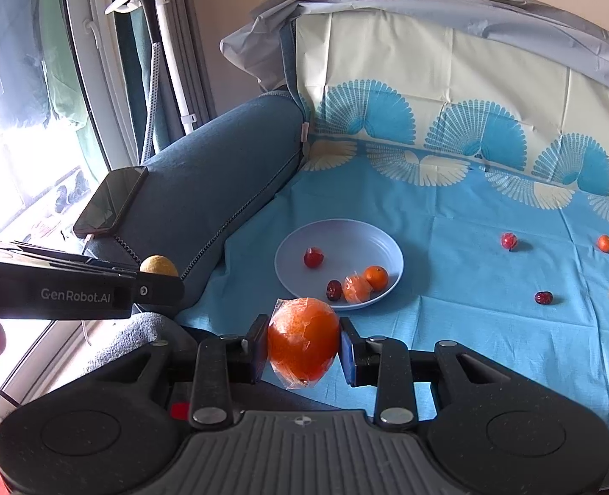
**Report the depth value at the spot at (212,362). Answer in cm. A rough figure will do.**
8 centimetres

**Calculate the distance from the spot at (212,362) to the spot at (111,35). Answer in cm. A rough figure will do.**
124 centimetres

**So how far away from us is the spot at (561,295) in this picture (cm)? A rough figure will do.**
39 centimetres

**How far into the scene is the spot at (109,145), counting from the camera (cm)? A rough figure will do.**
103 centimetres

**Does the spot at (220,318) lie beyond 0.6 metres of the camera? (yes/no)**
no

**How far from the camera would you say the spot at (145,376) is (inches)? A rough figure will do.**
3 inches

